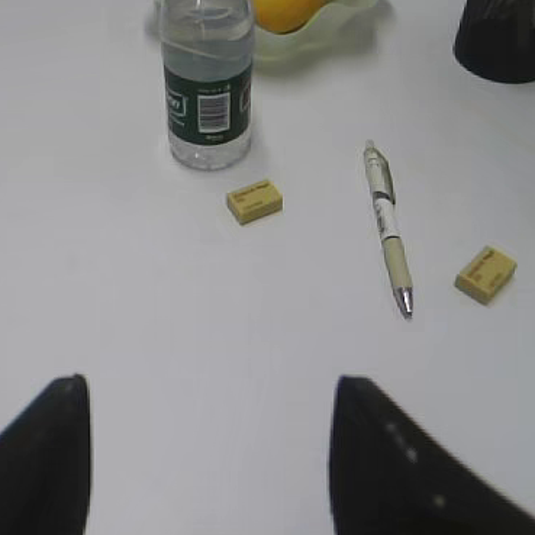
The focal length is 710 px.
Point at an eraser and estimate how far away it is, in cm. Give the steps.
Location: (487, 273)
Endpoints: (472, 262), (499, 287)
Span in the image = √((499 - 472)² + (287 - 262)²) = 37 px
Physical span ≈ 2.1 cm
Distance from the camera = focal length · physical span / span in the image = 710 · 2.1 / 37 = 40.3 cm
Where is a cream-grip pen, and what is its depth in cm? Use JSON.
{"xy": [374, 161], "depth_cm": 48.9}
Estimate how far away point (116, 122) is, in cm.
53.9
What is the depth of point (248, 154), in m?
0.510
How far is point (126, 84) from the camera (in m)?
0.570
